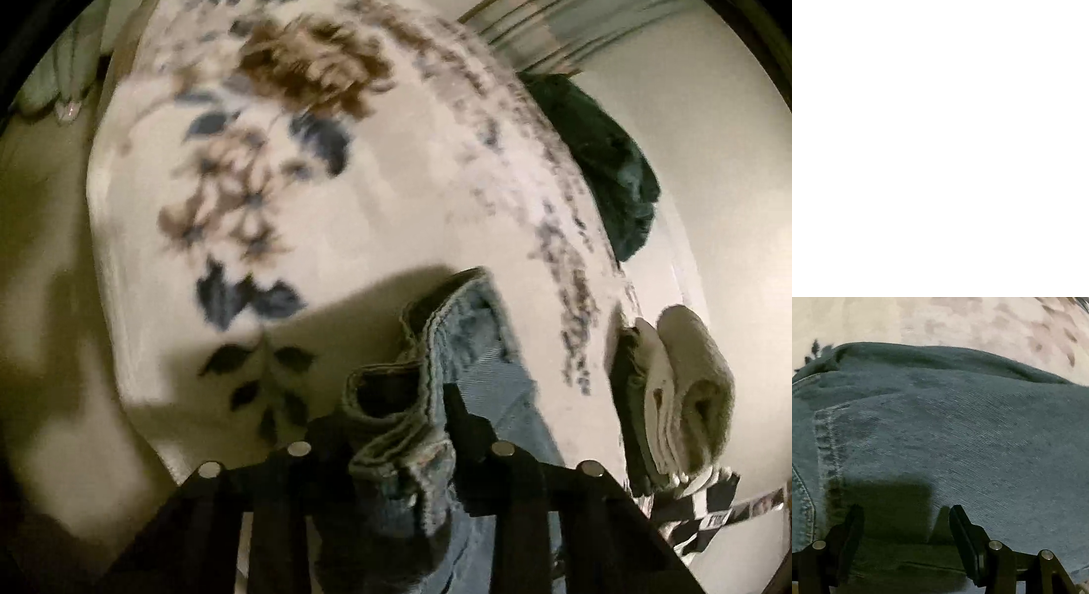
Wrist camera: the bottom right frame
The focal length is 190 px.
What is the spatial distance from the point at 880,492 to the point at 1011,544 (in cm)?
11.0

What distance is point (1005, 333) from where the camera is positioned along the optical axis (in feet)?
0.511

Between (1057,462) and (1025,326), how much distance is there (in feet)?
0.468

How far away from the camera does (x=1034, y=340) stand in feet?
0.513

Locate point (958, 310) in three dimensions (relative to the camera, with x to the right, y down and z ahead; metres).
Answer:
(0.026, -0.139, 0.155)

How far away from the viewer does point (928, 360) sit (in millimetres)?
142

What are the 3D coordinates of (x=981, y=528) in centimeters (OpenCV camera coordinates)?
(2.3, 4.3, 9.0)

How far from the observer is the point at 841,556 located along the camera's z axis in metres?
0.060

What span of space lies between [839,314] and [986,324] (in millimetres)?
161

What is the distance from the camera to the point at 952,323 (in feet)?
0.506

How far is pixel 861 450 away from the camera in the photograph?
0.119 meters

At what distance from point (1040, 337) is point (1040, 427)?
0.109 m

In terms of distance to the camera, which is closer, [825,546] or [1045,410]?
[825,546]

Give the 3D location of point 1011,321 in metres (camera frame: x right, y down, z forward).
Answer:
(0.082, -0.133, 0.156)

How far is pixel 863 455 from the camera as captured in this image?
4.70 inches

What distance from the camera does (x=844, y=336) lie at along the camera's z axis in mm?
150

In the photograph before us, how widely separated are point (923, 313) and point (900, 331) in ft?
0.110

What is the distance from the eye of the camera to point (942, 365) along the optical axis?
0.143 m

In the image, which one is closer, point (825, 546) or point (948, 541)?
point (825, 546)

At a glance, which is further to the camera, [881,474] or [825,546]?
[881,474]

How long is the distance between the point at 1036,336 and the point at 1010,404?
4.23 inches
